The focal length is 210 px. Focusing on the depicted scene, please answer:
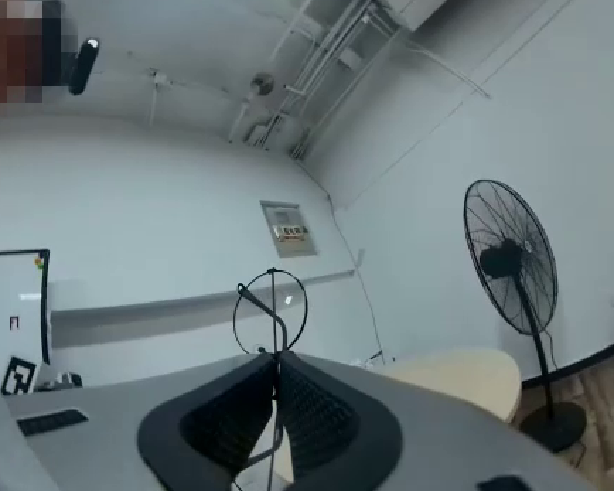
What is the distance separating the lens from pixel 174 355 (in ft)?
3.124

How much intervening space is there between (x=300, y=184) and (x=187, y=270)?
1.628m

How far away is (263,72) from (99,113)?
1.442m

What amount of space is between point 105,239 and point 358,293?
6.806 feet

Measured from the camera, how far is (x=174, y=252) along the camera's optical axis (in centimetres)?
110.5

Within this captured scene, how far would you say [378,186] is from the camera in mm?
2045

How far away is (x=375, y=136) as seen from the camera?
2014mm

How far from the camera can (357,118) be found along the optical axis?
2.130 m

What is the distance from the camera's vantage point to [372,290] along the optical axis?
6.932 ft

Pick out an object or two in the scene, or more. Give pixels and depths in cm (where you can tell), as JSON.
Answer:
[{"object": "bench", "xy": [460, 378], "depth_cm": 63.0}, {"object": "fan", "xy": [510, 265]}]

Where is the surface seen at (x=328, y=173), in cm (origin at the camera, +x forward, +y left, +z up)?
(245.8, -26.5, 84.4)

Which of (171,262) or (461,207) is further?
(461,207)

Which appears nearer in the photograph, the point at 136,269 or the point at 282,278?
the point at 136,269

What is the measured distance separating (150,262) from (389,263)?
1.918 metres

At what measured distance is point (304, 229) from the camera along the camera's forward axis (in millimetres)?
2042

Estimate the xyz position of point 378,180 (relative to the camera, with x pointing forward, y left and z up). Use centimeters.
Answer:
(204.4, -70.8, 63.6)

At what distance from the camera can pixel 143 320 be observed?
93.3 centimetres
